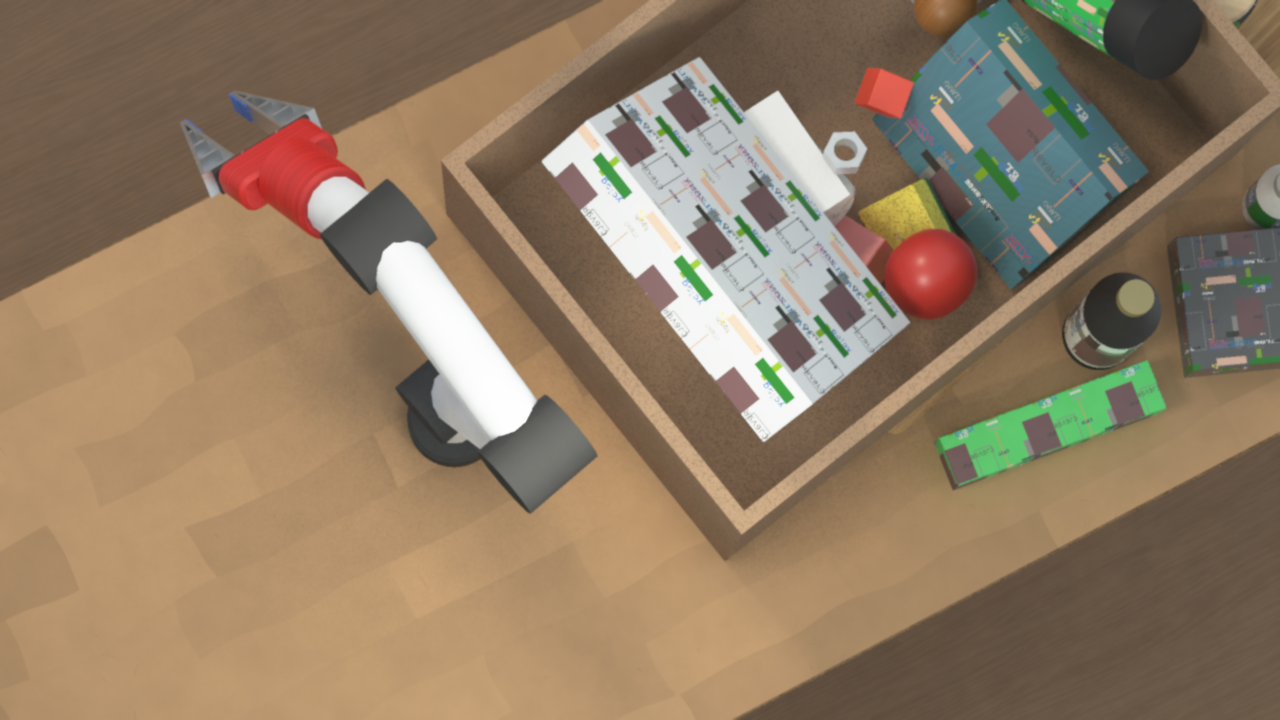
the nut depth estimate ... 2.83 m
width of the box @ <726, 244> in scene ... 0.29 m
